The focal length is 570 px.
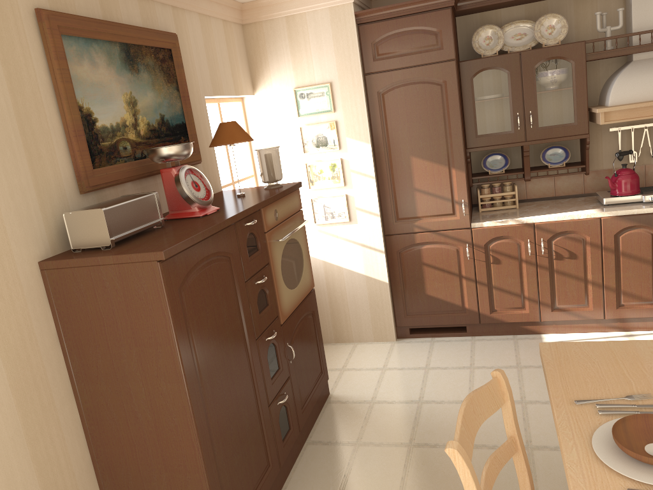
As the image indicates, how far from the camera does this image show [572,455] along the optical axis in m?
1.43

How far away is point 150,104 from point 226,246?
0.88m

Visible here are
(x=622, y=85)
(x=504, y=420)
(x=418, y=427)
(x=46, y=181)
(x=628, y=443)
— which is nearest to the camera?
(x=628, y=443)

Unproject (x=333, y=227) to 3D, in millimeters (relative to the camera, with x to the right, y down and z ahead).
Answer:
(53, -127, 4088)

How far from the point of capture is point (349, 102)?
12.6ft

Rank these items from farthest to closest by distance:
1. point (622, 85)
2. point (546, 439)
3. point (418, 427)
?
1. point (622, 85)
2. point (418, 427)
3. point (546, 439)

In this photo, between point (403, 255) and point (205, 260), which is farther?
point (403, 255)

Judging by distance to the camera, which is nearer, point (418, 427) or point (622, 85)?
point (418, 427)

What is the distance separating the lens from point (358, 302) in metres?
4.19

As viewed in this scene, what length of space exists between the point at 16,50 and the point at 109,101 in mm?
465

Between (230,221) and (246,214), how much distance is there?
0.17 meters

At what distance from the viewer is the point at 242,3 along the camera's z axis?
12.4 ft

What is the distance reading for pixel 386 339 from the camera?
13.8ft

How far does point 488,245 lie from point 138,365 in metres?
2.62

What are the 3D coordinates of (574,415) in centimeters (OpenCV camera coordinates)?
(70, 48, 161)

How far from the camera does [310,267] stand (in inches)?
131

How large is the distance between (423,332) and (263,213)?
6.50 feet

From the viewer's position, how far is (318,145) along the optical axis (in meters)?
3.96

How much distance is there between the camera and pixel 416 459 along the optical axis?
2778 mm

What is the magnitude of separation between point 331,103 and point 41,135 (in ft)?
7.14

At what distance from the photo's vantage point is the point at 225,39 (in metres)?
3.60

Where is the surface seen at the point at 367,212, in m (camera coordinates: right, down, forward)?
(0.29, -0.23, 3.99)

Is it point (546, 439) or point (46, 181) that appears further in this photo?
point (546, 439)
